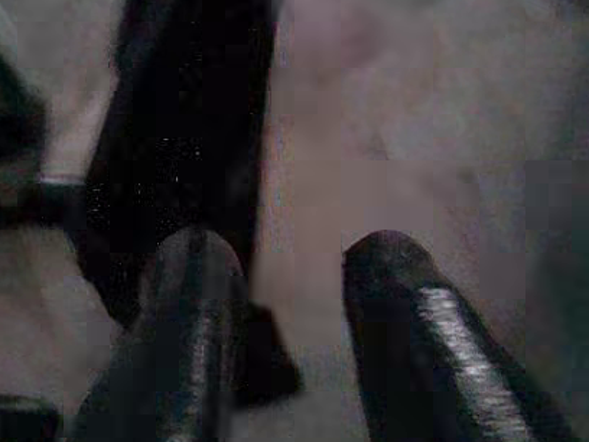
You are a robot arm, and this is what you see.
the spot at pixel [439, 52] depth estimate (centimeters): 96.4
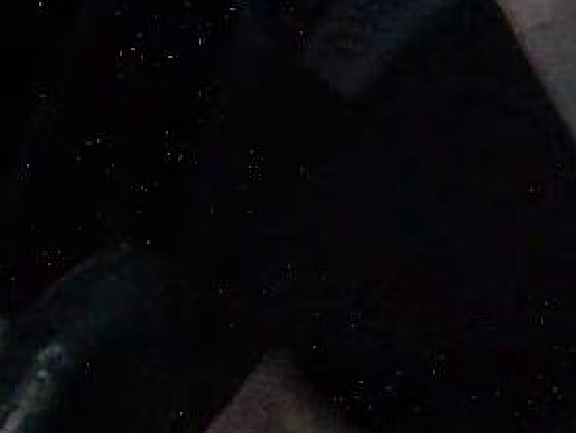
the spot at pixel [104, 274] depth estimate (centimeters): 8.9
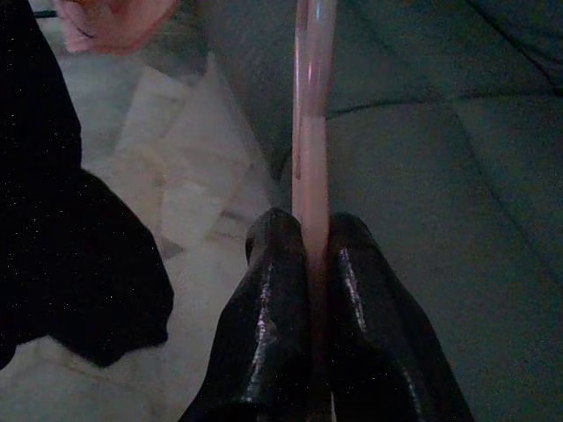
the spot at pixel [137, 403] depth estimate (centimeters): 57.9
